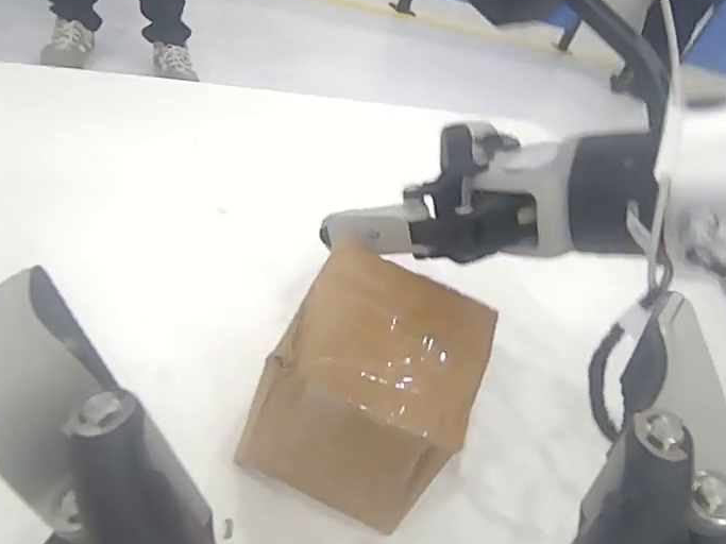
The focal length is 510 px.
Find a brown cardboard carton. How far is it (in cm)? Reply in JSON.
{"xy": [370, 391], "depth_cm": 17.9}
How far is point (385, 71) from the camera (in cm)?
234.7
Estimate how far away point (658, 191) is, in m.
0.20
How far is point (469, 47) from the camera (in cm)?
318.0
